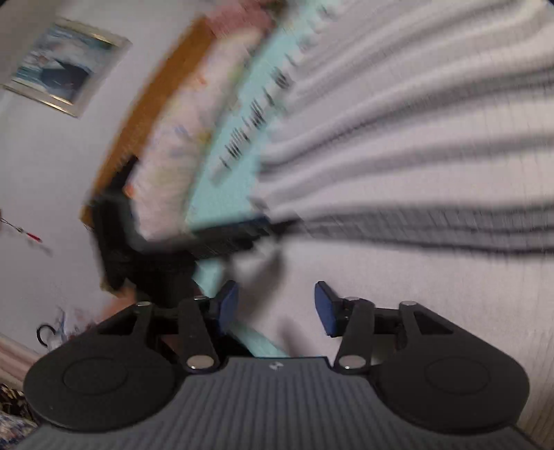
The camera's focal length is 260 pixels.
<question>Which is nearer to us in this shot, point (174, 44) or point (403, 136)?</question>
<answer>Point (403, 136)</answer>
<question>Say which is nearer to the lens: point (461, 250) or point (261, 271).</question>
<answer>Point (461, 250)</answer>
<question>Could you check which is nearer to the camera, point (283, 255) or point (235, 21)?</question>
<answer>Point (283, 255)</answer>
